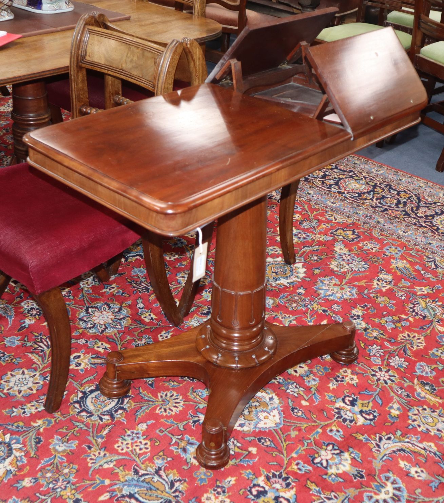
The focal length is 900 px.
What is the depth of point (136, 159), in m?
1.81
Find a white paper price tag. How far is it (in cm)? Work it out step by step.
Position in the image: (200, 259)
Opposite edges: (196, 281), (200, 228)
Size in pixels = sqrt((200 - 196)**2 + (281 - 228)**2) = 53 px
Actual size ~ 11.9 cm
Depth = focal length * actual size / size in pixels = 900 * 11.9 / 53 = 202.1 cm
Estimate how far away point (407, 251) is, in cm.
309.6
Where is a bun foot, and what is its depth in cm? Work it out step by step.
Position in the image: (213, 445)
Opposite edges: (212, 469), (214, 419)
Size in pixels = sqrt((214 - 212)**2 + (469 - 419)**2) = 50 px
Actual size ~ 12.1 cm
Depth = focal length * actual size / size in pixels = 900 * 12.1 / 50 = 217.8 cm
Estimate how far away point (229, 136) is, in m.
1.90
